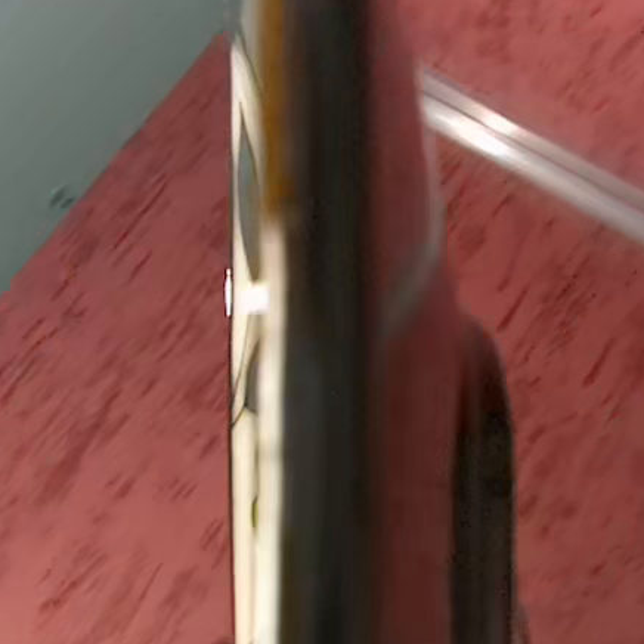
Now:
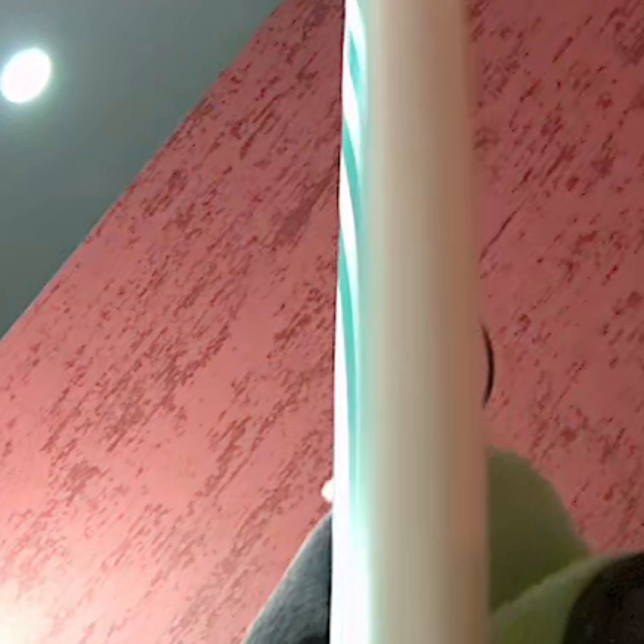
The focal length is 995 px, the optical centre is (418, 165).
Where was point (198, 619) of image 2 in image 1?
out of view
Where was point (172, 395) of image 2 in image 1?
out of view
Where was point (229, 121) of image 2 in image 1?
out of view
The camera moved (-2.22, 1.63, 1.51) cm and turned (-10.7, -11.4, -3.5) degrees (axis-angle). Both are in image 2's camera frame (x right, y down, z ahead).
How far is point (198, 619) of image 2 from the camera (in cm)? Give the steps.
In image 1: out of view, so can't triangulate
Depth by eye ≈ 79.3 cm
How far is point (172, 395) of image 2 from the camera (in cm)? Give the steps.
In image 1: out of view, so can't triangulate
Depth by eye ≈ 85.6 cm
